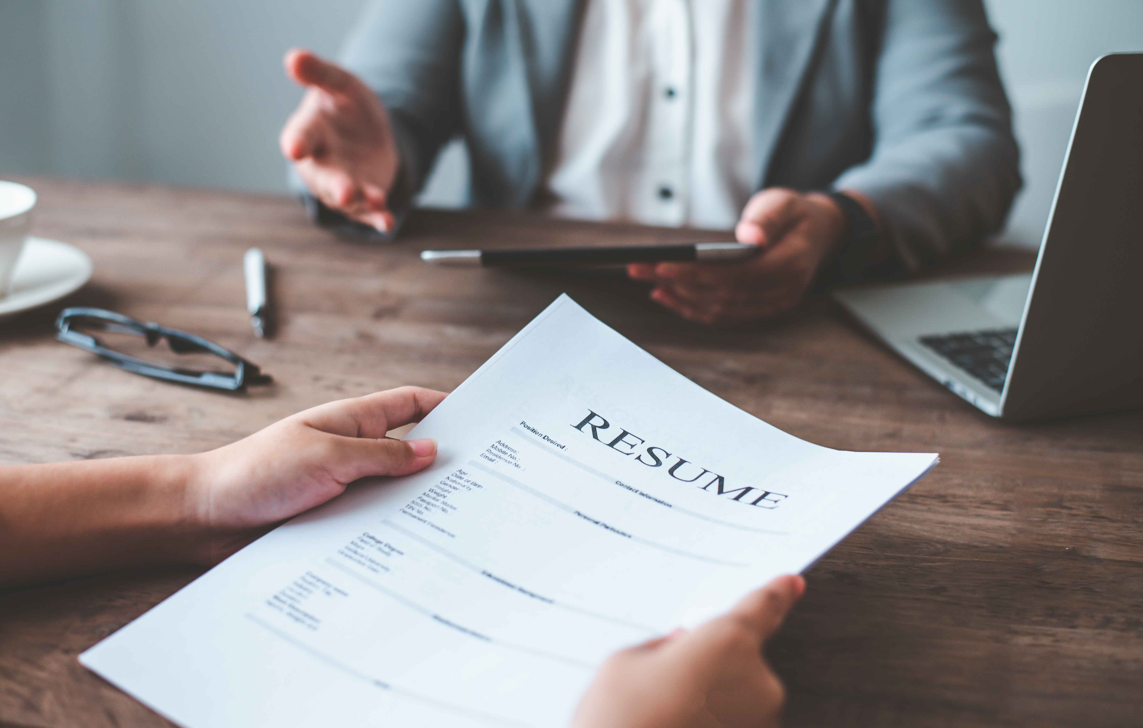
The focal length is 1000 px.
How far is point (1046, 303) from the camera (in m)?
0.455
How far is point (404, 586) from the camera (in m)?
0.356
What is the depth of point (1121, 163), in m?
0.438
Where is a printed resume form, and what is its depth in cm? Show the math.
Pixel: (505, 550)
Endpoints: (121, 687), (930, 454)
Size in the image = √((930 - 121)² + (687 - 454)²) = 842 px
True size ≈ 30.5 cm
Distance from the camera = focal length · true size / size in the image = 1000 · 30.5 / 842 = 36.2 cm
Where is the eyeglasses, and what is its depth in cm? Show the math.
Pixel: (152, 337)
Endpoints: (56, 319), (269, 383)
Size in the image = √((269 - 56)² + (383 - 319)²) = 222 px
True size ≈ 11.7 cm
Distance from the camera = focal length · true size / size in the image = 1000 · 11.7 / 222 = 52.7 cm
